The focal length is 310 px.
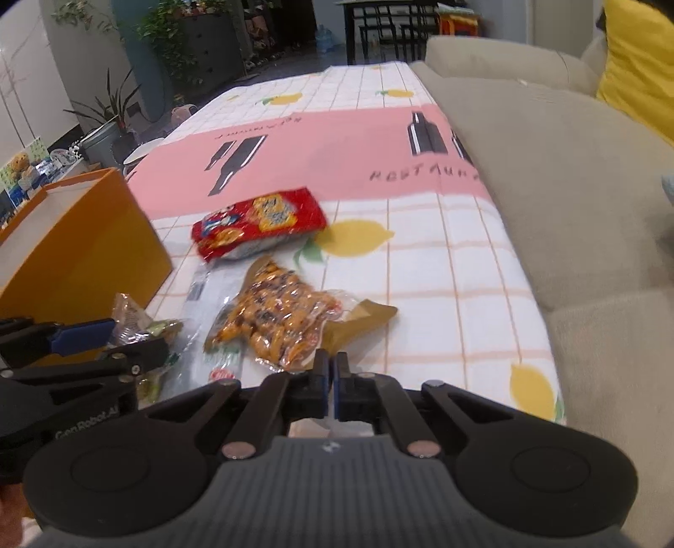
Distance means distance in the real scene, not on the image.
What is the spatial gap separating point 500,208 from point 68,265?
373 millimetres

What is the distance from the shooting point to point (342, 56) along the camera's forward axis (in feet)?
10.219

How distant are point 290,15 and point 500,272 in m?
5.897

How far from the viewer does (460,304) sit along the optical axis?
201 mm

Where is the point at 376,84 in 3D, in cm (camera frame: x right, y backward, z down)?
(9.9, -59.2, -44.2)

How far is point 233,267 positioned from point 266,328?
0.091m

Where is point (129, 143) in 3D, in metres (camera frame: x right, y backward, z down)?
(-1.197, -1.444, -0.833)

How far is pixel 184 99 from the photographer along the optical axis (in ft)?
7.979

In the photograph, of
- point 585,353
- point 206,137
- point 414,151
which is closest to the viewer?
point 585,353

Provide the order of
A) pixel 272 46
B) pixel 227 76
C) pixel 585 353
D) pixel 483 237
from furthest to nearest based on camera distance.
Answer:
pixel 272 46 > pixel 227 76 > pixel 483 237 > pixel 585 353

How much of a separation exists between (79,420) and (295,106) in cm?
62.2

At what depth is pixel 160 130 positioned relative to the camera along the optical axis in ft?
6.970

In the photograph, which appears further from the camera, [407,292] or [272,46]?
[272,46]

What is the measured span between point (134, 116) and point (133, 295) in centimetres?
265.4

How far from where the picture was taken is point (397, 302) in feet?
0.697

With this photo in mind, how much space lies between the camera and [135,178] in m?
0.473

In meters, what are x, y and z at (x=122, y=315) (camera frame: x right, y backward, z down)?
(-0.142, -0.180, 0.021)

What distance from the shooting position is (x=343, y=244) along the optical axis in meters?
0.259

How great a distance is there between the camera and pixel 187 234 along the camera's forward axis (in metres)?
0.310

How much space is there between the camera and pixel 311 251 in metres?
0.260

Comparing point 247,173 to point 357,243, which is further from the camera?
point 247,173

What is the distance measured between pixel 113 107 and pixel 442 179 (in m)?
2.200

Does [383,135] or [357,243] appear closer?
[357,243]
